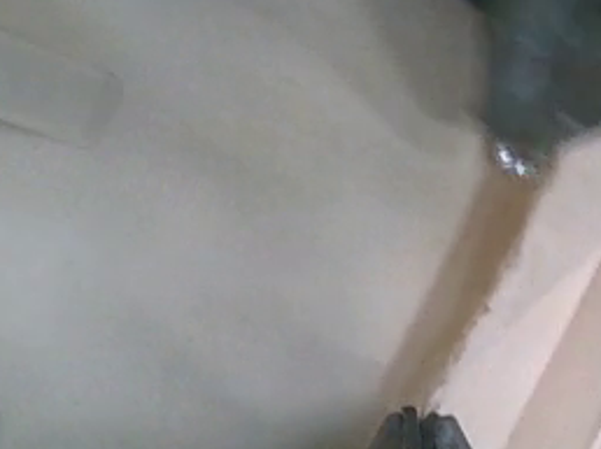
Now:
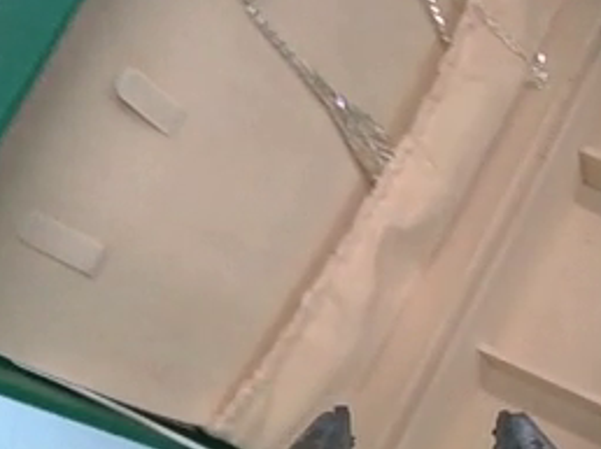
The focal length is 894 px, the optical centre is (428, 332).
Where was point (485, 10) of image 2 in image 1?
out of view
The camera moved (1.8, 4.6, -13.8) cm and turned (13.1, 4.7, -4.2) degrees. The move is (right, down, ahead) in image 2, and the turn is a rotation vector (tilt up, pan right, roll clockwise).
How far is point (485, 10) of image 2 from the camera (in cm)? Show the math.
In image 1: out of view, so can't triangulate
Estimated depth ≈ 30.2 cm
